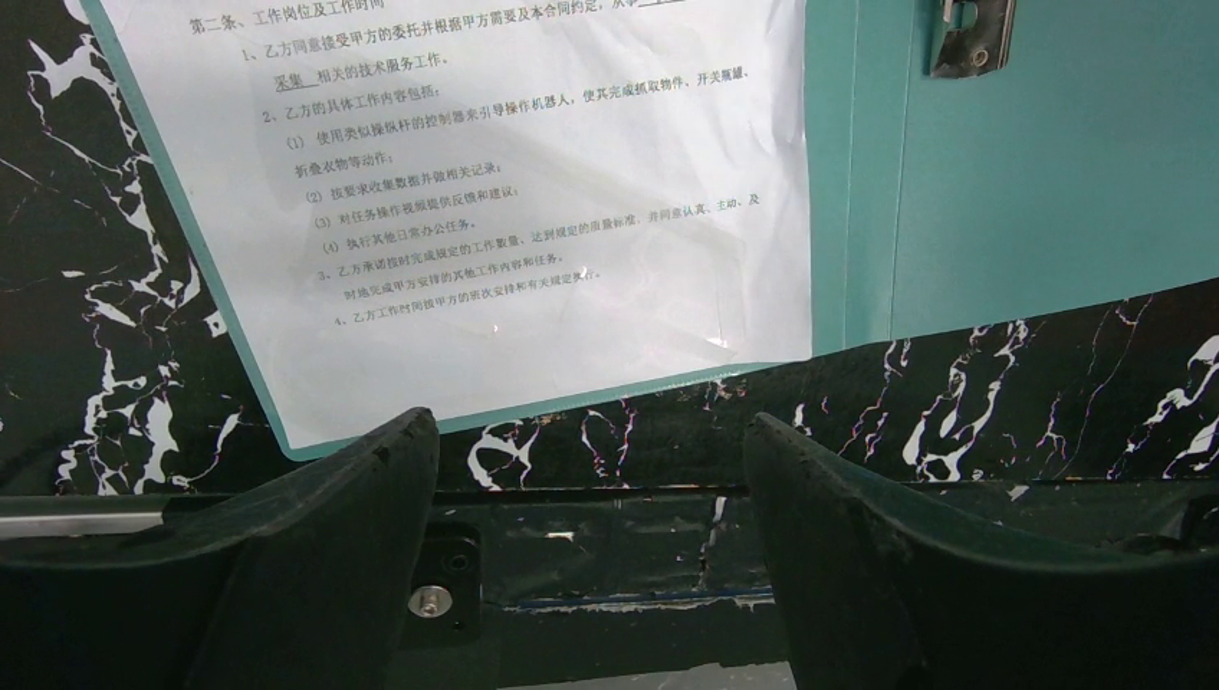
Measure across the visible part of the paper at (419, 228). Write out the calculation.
True size ~ 21.9 cm
Endpoints: (186, 228), (808, 228)
Apparent size = 808 - 186 = 622 px
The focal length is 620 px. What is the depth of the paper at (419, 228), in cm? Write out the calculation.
Distance from the camera = focal length * true size / apparent size = 620 * 21.9 / 622 = 21.8 cm
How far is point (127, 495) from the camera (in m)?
0.241
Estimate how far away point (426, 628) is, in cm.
29.8
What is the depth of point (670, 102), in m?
0.209
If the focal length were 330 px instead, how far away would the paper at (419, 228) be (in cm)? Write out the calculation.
Distance from the camera = focal length * true size / apparent size = 330 * 21.9 / 622 = 11.6 cm
